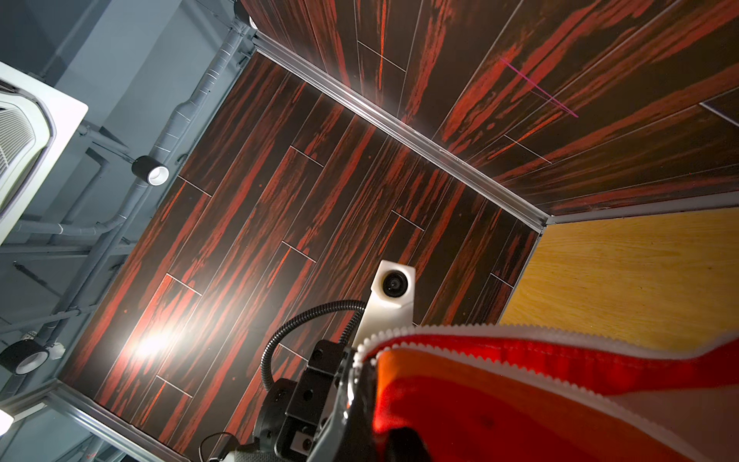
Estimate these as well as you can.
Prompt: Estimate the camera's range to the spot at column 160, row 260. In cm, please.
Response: 71.0 centimetres.

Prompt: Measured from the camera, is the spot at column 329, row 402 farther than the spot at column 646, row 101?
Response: Nope.

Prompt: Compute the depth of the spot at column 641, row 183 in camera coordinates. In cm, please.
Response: 43.9 centimetres.

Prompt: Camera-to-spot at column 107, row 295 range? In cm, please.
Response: 69.9 centimetres.

